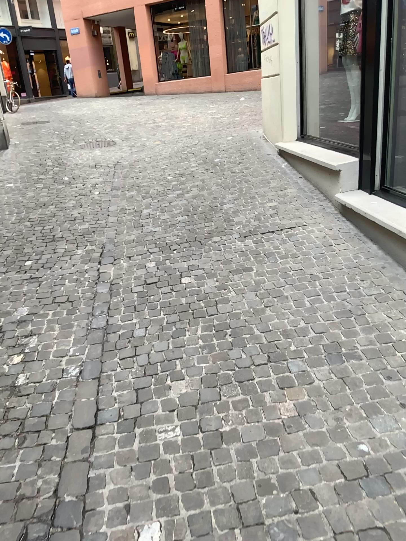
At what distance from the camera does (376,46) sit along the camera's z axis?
3855mm

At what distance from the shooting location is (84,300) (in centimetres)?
346

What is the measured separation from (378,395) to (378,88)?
2734 millimetres

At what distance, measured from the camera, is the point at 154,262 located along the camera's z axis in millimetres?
3922

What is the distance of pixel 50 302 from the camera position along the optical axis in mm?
3453

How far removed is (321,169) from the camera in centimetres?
497

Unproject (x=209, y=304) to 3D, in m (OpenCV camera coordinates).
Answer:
(0.05, 0.28, 3.19)

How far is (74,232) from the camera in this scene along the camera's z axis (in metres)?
4.77

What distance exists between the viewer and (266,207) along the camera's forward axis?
4.76 m

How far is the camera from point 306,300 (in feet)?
10.1

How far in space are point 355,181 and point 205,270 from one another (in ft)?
5.77

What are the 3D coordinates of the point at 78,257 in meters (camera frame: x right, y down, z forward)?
(-1.15, -0.06, 4.18)

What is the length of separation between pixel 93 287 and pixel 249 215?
5.93 feet

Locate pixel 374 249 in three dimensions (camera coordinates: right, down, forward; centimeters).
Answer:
(140, -12, 367)

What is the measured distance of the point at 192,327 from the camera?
9.73 feet

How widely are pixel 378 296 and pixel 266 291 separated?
756 mm
